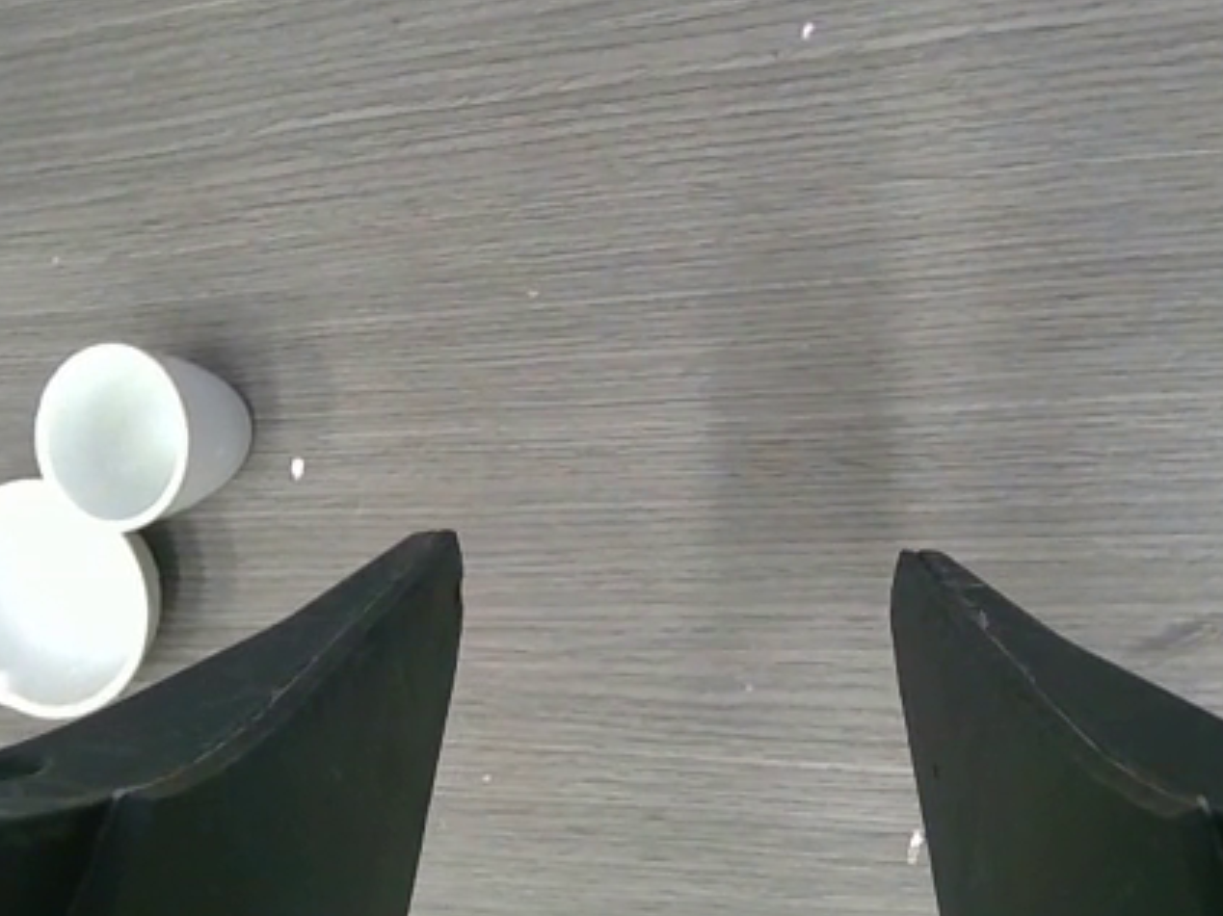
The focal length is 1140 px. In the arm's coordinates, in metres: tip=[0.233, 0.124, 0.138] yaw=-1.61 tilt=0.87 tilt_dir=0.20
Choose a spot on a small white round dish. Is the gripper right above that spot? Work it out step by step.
Small white round dish: at (56, 596)
Where the gripper would land: (825, 496)
Offset right in the picture ≈ -0.208 m
Offset up in the picture ≈ -0.032 m
Picture right, in the arm's axes = (cos(yaw), sin(yaw)) = (cos(-1.61), sin(-1.61)) = (-0.039, -0.999)
Picture up, in the arm's axes = (-sin(yaw), cos(yaw)) = (0.999, -0.039)
Move = offset right × picture right + offset up × picture up = -0.208 × (-0.039, -0.999) + (-0.032) × (0.999, -0.039) = (-0.024, 0.209) m
New position = tip + move = (0.233, 0.124) + (-0.024, 0.209) = (0.209, 0.333) m
Length of the move = √((-0.024)² + 0.209²) = 0.210 m
Lined up (within 0.02 m)? 0.210 ≥ 0.02, so no
